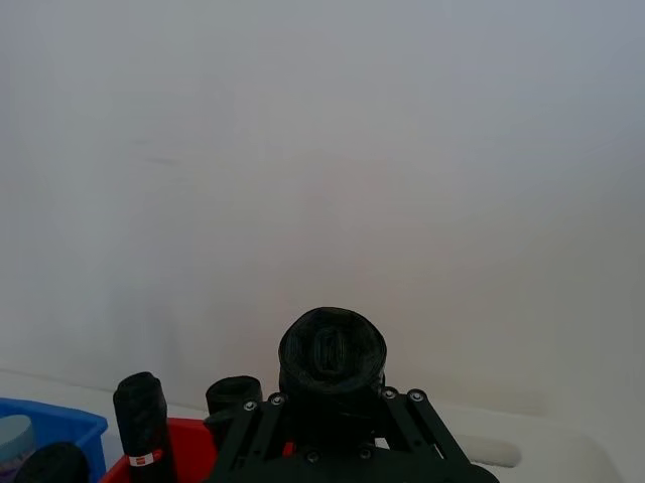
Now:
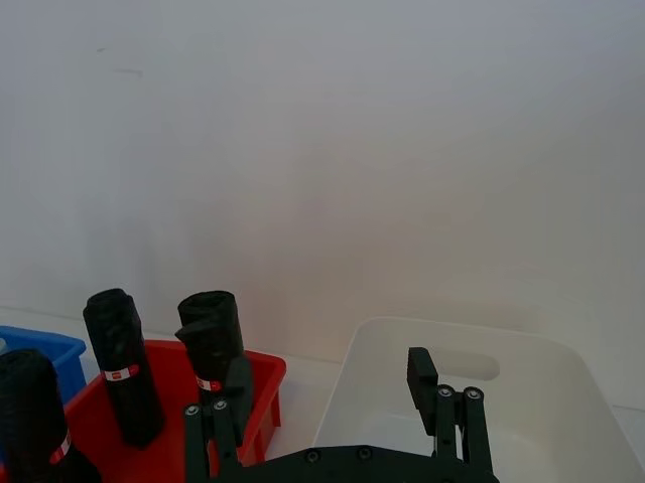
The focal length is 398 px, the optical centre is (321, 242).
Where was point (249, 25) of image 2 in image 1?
[275, 125]
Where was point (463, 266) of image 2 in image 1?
[479, 346]
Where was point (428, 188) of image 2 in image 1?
[443, 272]
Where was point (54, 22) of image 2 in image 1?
[100, 119]
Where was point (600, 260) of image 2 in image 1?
[615, 344]
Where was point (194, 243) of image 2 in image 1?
[215, 318]
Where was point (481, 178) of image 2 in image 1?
[494, 264]
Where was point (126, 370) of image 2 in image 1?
[150, 455]
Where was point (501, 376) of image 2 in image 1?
[524, 464]
